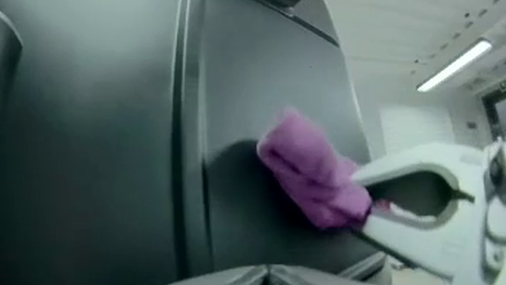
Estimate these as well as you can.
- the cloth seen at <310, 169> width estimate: 5.0 centimeters.
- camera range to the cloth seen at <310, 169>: 14.7 centimeters.
